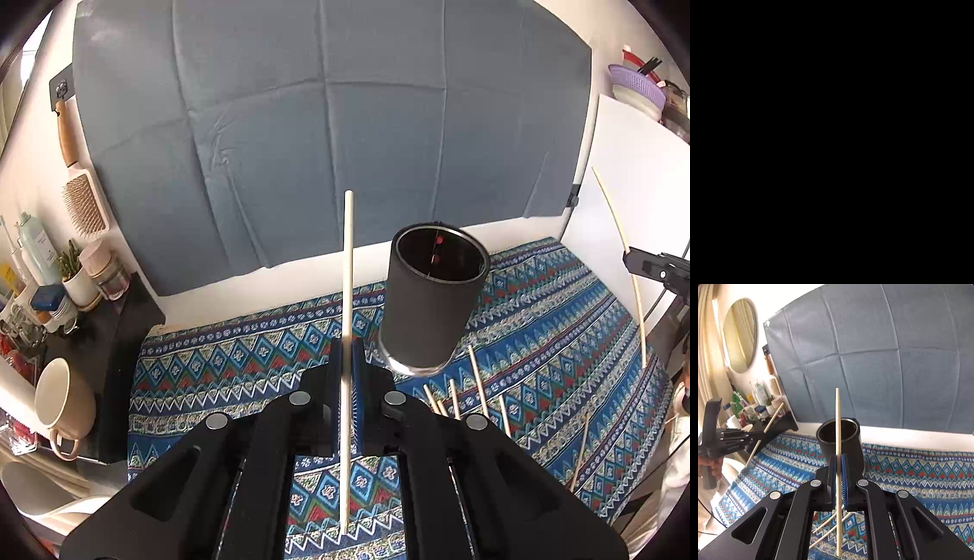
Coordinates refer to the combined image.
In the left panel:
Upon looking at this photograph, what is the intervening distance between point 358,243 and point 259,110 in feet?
1.009

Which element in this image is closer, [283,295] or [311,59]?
[311,59]

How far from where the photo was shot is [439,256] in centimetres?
32.3

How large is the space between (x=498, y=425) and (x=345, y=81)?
514mm

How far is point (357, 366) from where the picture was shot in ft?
0.323

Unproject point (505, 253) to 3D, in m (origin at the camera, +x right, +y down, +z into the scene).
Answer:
(0.359, -0.062, 0.510)

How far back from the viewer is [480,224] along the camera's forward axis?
1.918ft

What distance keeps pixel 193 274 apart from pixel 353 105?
40.4cm

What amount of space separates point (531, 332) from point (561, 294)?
160 mm

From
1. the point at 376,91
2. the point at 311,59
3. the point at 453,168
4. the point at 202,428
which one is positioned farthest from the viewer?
the point at 453,168

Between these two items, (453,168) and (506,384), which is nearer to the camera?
(506,384)

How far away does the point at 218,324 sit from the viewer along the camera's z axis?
39.2 centimetres

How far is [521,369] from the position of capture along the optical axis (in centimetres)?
31.7

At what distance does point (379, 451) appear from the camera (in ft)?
0.213

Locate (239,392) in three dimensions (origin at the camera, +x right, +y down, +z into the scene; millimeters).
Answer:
(-140, 147, 311)

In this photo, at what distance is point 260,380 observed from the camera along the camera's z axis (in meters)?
0.326

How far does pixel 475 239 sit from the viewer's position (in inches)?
10.69
